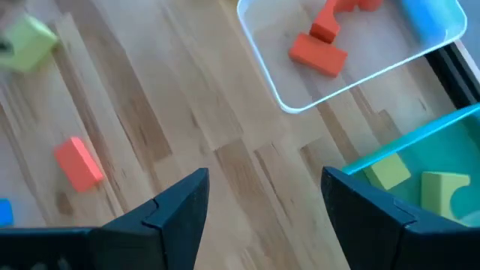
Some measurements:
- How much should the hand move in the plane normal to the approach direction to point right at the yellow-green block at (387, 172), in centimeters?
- right 13.7 cm; down 6.8 cm
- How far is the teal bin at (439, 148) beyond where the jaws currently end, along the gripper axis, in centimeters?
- 16.2 cm
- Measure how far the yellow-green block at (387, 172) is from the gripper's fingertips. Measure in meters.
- 0.197 m
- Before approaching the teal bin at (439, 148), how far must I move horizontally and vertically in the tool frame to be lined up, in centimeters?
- right 21.6 cm; down 5.7 cm
